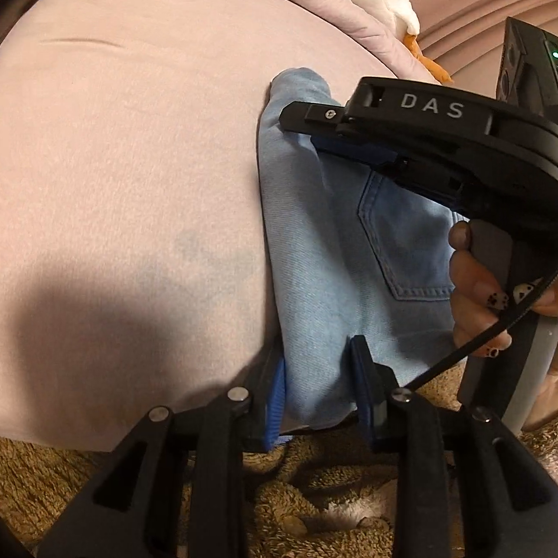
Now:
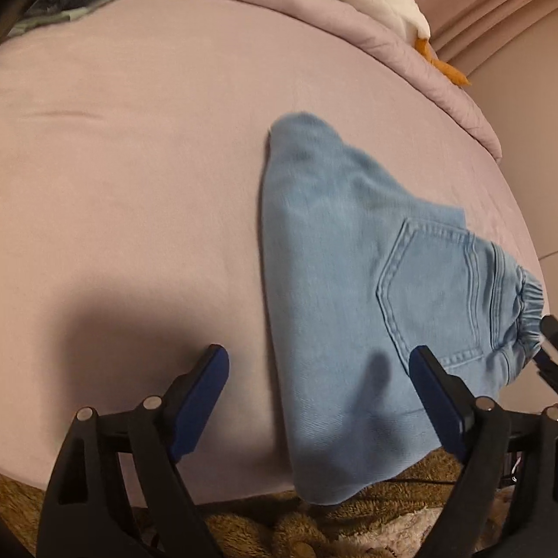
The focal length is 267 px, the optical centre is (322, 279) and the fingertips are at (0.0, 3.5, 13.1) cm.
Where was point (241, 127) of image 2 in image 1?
[249, 72]
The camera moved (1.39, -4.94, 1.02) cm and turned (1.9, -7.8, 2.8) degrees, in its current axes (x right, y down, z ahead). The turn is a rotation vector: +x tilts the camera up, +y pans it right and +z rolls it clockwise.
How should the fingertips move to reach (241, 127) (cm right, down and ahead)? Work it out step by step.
Match in image 1: (249, 72)
Lens distortion: too large to triangulate
Depth ~ 16.3 cm
Right of the camera ~ -5.8 cm
Down from the camera ~ -10.9 cm
From the fingertips = (right, down, depth) - fingertips = (-5.8, -10.9, 16.3) - (0.0, 3.5, 13.1) = (-5.8, -14.4, 3.2) cm
Between the fingers? no
